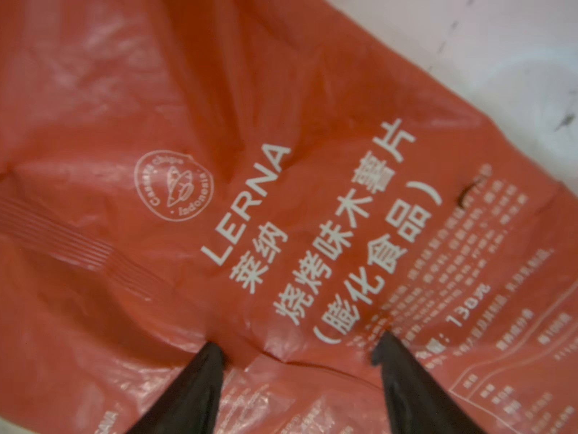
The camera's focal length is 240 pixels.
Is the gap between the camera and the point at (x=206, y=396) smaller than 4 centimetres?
No.
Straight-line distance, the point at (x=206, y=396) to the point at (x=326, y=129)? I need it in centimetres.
8.9 centimetres.
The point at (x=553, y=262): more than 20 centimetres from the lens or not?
No.
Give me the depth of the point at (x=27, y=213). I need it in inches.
3.2 inches.
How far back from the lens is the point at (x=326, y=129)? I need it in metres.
0.080 metres.
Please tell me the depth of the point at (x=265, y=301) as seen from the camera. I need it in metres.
0.090 metres.
